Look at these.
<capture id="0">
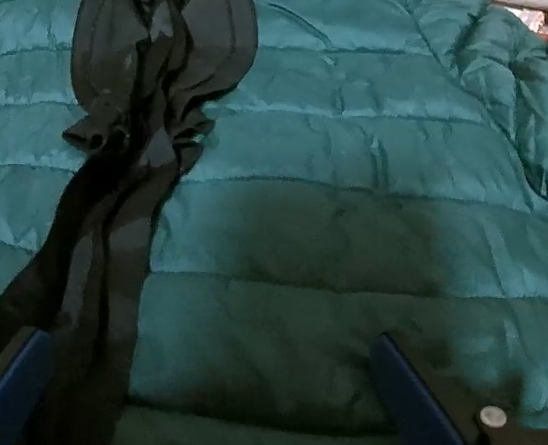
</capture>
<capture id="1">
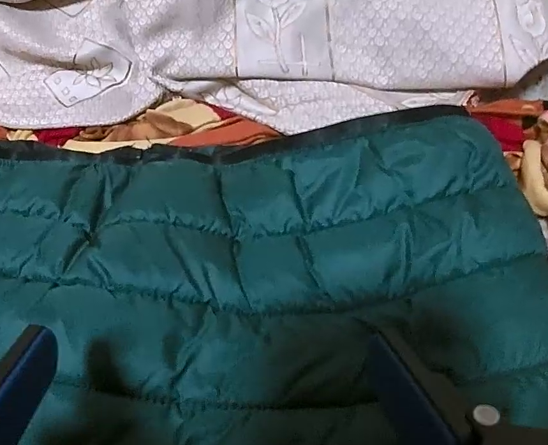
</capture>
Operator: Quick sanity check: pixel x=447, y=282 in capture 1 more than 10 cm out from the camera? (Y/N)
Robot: Y
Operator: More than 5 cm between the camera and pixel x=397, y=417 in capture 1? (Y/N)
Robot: Y
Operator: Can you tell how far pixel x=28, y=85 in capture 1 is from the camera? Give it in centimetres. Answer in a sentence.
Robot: Pixel x=28, y=85 in capture 1 sits about 43.8 cm away.
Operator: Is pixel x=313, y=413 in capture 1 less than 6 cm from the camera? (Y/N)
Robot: N
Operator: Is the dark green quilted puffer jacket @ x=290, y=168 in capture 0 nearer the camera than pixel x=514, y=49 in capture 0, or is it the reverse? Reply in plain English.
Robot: Should be the dark green quilted puffer jacket @ x=290, y=168 in capture 0.
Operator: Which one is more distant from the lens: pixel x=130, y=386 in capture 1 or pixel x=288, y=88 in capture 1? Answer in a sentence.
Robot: Pixel x=288, y=88 in capture 1 is further away.
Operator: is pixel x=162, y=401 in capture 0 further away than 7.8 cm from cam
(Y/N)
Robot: Y
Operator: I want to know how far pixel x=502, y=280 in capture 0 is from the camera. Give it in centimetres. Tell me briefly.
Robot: Approximately 13.3 cm.
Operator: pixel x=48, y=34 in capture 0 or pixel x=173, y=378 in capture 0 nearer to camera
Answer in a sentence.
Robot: That would be pixel x=173, y=378 in capture 0.
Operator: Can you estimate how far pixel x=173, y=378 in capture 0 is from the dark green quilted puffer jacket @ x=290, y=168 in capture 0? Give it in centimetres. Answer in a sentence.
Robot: It's about 9.7 cm.
